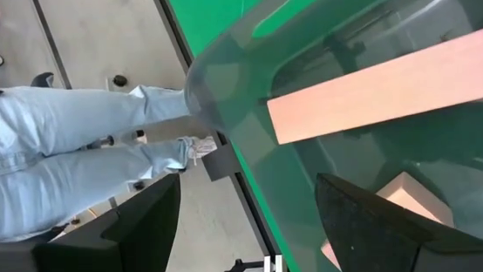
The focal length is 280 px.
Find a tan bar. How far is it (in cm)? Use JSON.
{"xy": [441, 77], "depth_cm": 13.4}
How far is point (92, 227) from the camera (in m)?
0.064
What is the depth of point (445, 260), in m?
0.051
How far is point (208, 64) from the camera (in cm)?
13.5
